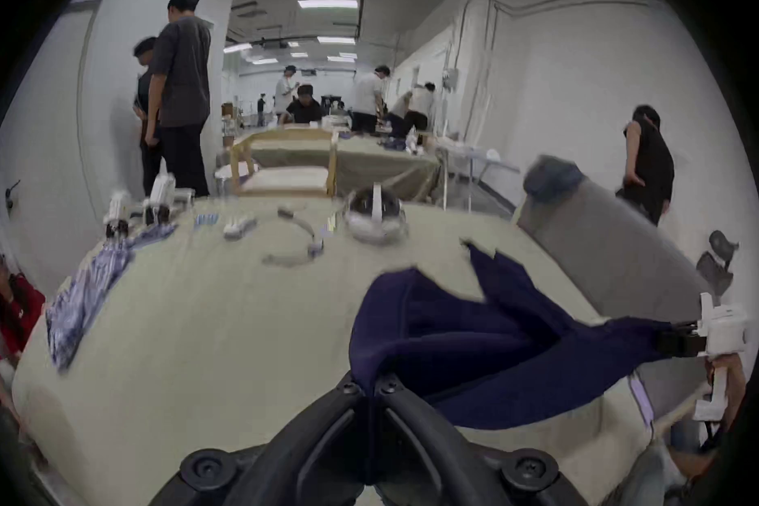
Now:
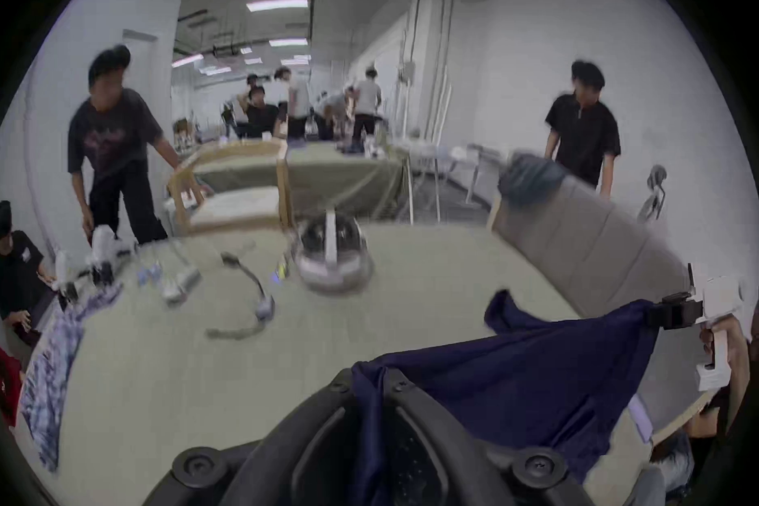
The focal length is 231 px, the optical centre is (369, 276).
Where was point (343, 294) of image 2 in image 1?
[382, 246]
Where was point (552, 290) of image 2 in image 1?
[565, 280]
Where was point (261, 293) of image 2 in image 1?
[312, 237]
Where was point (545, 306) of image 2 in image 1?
[556, 289]
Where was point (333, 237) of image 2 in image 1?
[379, 202]
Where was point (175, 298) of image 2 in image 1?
[234, 234]
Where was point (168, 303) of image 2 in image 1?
[226, 238]
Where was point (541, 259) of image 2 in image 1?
[557, 252]
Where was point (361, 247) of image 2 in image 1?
[400, 215]
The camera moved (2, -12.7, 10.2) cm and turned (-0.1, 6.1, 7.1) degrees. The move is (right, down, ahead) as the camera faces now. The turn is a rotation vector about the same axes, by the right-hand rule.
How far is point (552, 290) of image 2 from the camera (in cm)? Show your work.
Same point in image 1: (565, 280)
Lens distortion: too large to triangulate
Depth ≈ 66.4 cm
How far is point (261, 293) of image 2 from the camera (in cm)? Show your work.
Same point in image 1: (312, 237)
Lens distortion: too large to triangulate
Depth ≈ 53.0 cm
